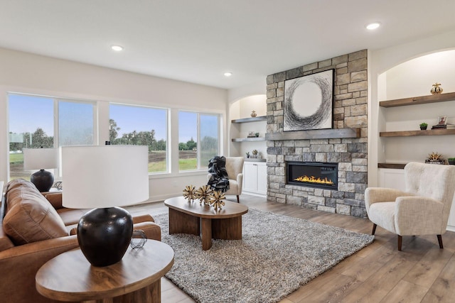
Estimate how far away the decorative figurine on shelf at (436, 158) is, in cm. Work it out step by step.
Edge pixels: (424, 160), (448, 162)
Actual size: about 34.3 cm
Size in pixels = sqrt((448 - 424)^2 + (162 - 160)^2) = 24 px
Focal length: about 260 px
Distance = focal length * actual size / size in pixels = 260 * 34.3 / 24 = 371.6 cm
